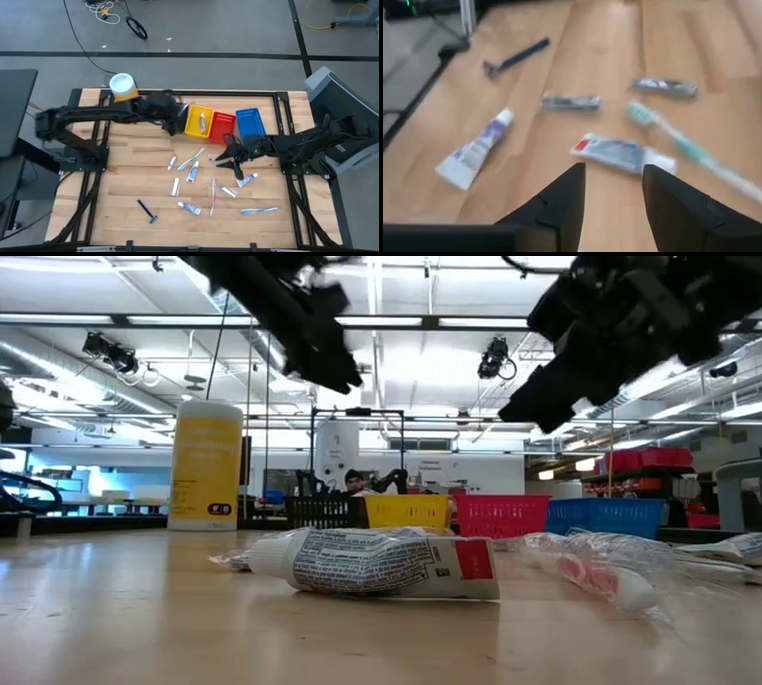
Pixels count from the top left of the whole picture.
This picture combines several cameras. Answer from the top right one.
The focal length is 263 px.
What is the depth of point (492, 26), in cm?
51.7
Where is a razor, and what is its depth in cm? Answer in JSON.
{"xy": [516, 57], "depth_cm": 41.1}
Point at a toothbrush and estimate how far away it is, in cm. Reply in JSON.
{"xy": [693, 156], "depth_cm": 24.3}
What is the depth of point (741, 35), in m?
0.36
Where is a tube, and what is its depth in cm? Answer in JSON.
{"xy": [617, 153], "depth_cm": 24.9}
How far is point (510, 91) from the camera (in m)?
0.36
